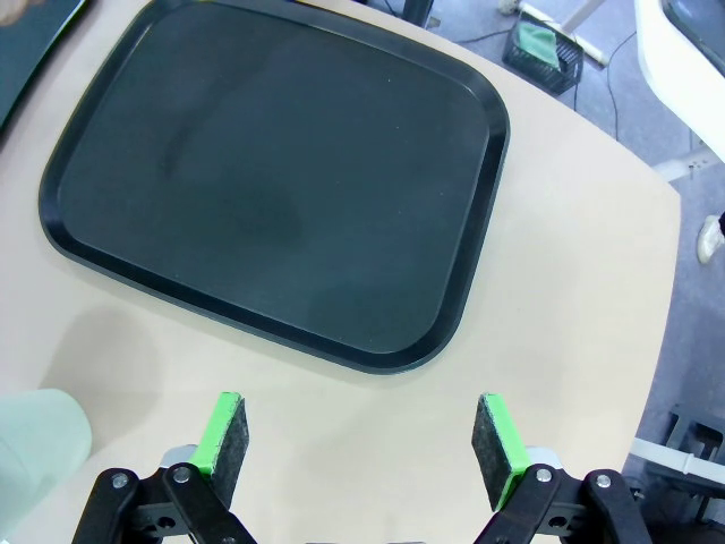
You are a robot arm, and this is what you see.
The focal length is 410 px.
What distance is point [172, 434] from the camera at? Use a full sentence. Point [172, 434] appears at a camera distance of 10.4in.
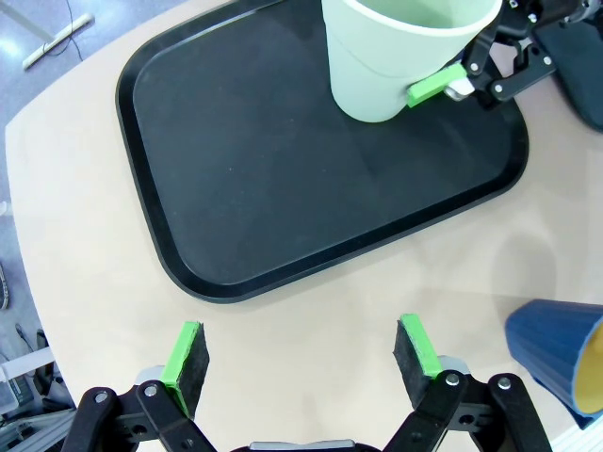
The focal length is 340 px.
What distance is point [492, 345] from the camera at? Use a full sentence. Point [492, 345] appears at a camera distance of 10.5in.
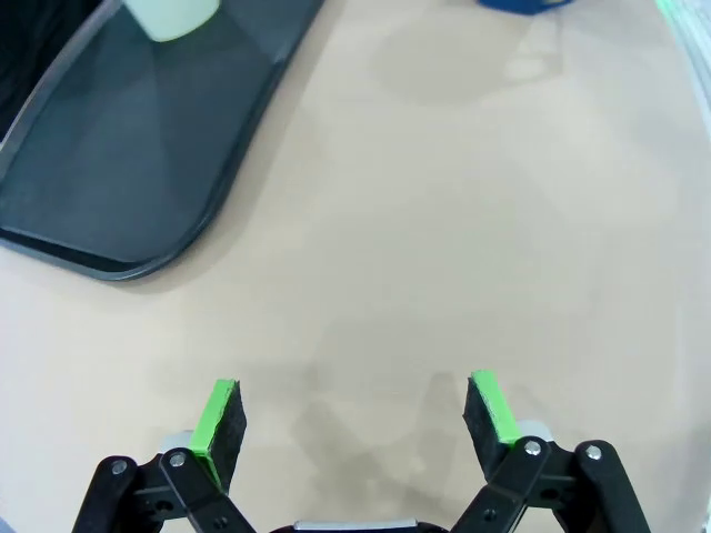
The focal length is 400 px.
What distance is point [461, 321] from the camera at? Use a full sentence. Point [461, 321] appears at a camera distance of 6.7in.
